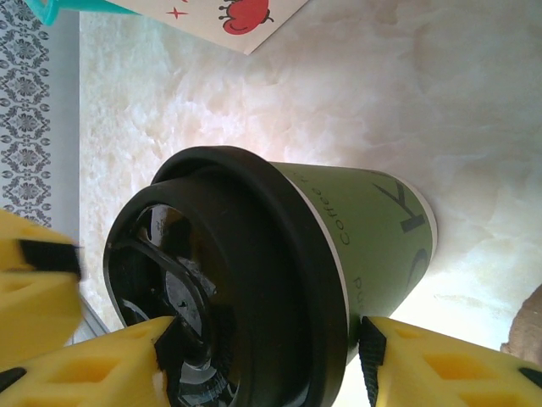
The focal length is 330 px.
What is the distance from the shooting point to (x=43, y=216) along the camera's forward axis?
614 millimetres

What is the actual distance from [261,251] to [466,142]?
0.122 metres

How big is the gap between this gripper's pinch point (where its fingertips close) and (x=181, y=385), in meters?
0.032

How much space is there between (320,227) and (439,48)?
0.417 feet

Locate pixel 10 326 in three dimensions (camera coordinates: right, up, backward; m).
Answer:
(-0.056, -0.026, -0.071)

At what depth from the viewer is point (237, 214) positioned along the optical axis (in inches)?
3.07

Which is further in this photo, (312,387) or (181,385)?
(181,385)

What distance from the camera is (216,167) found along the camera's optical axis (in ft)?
0.304

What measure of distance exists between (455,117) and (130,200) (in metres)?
0.141

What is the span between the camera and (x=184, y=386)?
96 millimetres

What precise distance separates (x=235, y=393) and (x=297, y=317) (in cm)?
2.4

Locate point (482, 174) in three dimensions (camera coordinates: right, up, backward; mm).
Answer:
(92, 14, -144)

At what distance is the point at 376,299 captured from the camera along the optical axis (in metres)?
0.096

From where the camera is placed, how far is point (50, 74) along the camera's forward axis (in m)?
0.580

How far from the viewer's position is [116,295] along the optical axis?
11.0 cm

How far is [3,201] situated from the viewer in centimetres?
56.9

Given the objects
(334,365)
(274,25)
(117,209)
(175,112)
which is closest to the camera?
(334,365)

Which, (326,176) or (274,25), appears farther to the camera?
(274,25)

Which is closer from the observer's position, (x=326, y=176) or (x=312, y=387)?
(x=312, y=387)

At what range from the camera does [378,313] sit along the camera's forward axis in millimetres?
100

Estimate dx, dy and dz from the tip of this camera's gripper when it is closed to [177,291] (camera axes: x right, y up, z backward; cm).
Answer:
(-2.8, 1.1, -0.5)

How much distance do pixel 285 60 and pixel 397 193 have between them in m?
0.136

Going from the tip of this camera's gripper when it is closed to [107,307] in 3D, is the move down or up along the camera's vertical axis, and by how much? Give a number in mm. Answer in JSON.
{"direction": "down", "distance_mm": 121}

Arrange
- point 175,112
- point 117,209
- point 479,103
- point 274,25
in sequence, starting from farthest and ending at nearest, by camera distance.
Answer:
1. point 117,209
2. point 175,112
3. point 274,25
4. point 479,103

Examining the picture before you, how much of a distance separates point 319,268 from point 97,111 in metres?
0.535

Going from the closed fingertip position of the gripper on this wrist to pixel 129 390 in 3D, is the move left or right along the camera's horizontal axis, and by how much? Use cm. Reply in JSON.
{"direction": "left", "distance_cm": 2.7}

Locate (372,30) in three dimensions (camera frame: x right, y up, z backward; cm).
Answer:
(5.4, 9.5, -17.7)
